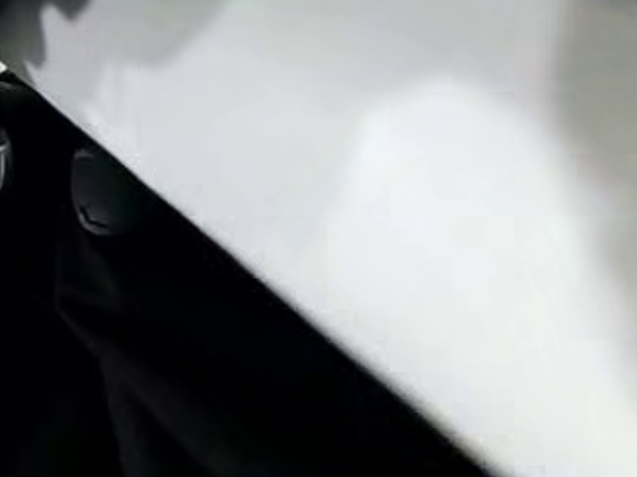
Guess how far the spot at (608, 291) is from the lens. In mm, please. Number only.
52
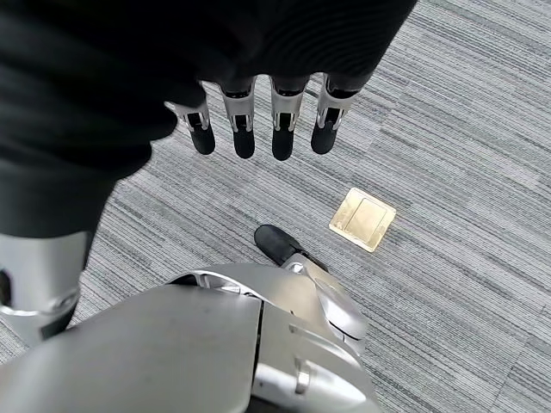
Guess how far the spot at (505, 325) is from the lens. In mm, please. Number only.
536
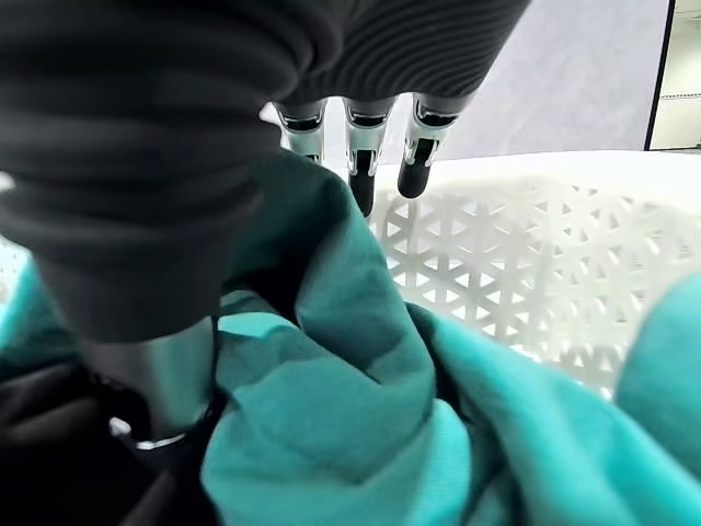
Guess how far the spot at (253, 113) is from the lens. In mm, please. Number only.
53
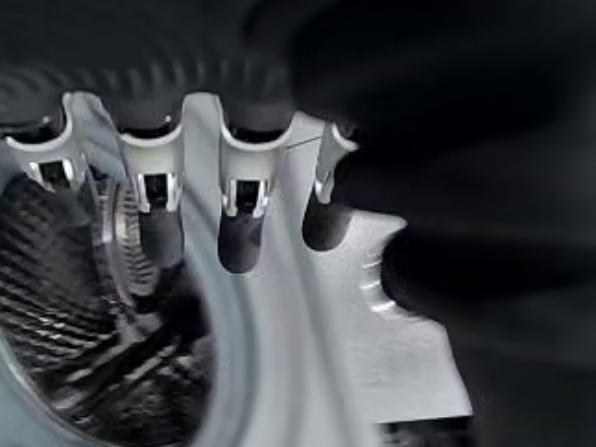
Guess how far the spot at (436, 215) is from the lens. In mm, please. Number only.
66
